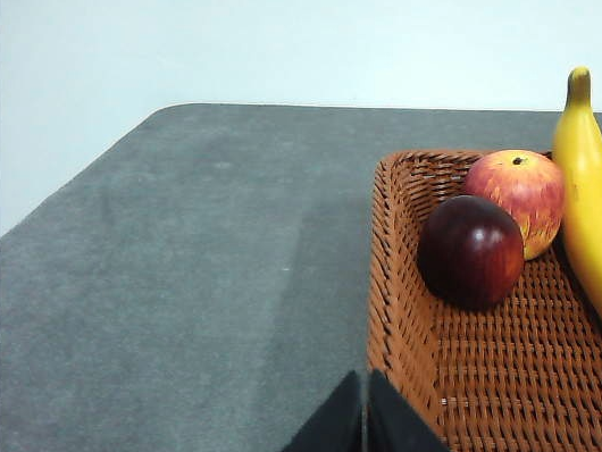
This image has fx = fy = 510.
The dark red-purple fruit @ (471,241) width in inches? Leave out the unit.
2.4
